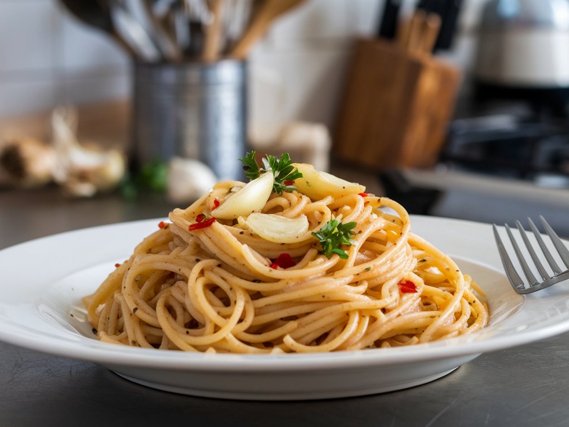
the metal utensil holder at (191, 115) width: 13 cm.
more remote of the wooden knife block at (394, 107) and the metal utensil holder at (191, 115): The wooden knife block.
